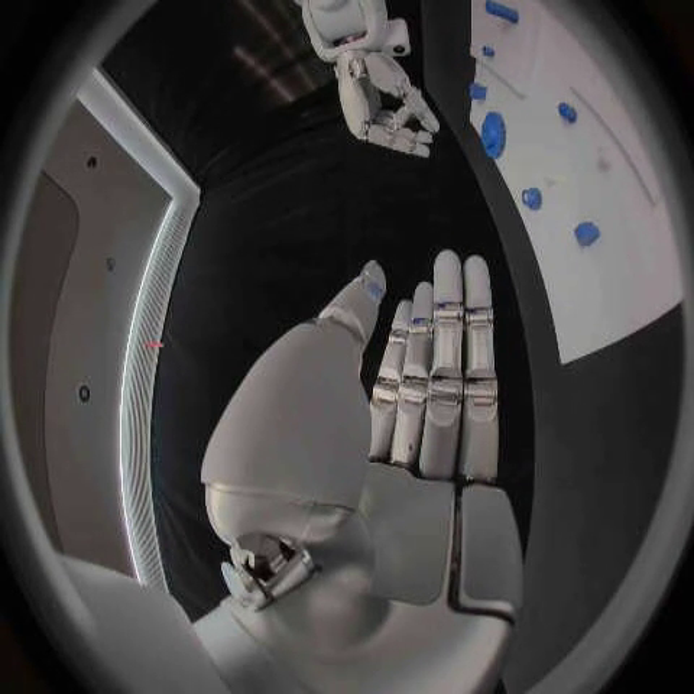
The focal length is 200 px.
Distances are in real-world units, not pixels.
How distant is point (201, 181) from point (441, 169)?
177.1cm

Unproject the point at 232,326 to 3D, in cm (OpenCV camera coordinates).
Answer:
(-51.4, -7.3, 76.4)

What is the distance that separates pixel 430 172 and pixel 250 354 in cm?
101.1

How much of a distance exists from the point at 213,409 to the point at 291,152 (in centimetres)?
127.9

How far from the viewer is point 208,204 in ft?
3.591

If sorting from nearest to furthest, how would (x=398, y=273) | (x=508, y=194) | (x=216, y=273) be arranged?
(x=508, y=194) < (x=398, y=273) < (x=216, y=273)

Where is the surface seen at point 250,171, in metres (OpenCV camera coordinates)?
(-0.698, -0.987, 1.067)

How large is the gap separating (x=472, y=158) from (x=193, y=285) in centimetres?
129.9

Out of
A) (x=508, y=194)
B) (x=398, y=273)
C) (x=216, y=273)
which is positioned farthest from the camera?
(x=216, y=273)

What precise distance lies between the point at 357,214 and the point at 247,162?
1110mm

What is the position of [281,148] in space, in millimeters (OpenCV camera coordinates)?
(-485, -1116, 1061)

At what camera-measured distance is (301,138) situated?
3.408 feet

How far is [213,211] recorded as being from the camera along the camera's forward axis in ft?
3.428

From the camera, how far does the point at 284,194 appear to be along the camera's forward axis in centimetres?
90.1

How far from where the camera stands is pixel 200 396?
0.717 metres

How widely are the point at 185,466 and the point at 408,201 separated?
1.369 metres

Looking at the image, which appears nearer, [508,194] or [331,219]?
[508,194]

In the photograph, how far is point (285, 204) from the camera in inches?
34.45

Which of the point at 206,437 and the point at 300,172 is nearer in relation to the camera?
the point at 206,437

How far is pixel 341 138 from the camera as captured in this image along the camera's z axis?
0.933 metres

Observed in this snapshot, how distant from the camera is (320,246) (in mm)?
756

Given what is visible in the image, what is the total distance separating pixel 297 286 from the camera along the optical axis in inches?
28.90
